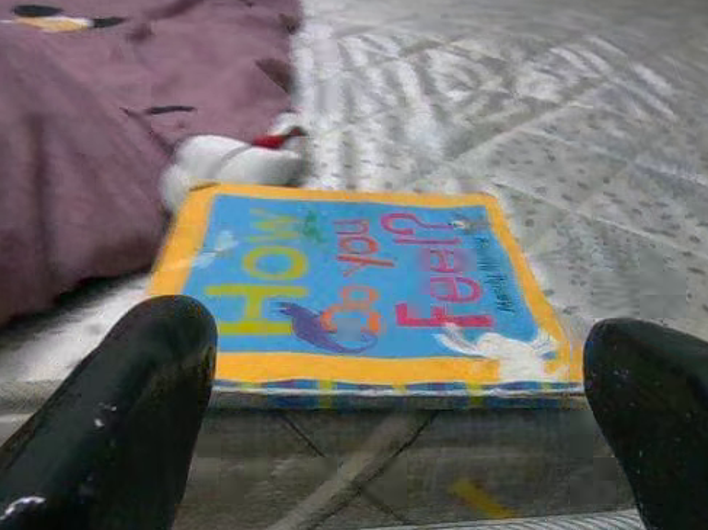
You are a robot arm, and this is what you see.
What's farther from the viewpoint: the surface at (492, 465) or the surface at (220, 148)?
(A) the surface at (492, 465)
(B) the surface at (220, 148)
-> B
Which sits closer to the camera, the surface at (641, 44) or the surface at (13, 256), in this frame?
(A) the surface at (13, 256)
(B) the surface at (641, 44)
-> A
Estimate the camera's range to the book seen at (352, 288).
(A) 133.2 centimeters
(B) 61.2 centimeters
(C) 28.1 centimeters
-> C
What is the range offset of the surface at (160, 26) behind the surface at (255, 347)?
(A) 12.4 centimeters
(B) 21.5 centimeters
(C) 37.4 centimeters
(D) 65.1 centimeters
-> C
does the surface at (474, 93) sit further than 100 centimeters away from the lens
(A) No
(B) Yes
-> A
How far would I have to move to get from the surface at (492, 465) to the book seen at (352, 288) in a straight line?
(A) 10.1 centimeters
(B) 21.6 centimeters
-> A
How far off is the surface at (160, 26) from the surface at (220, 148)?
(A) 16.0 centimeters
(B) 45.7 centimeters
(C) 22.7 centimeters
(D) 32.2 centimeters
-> D
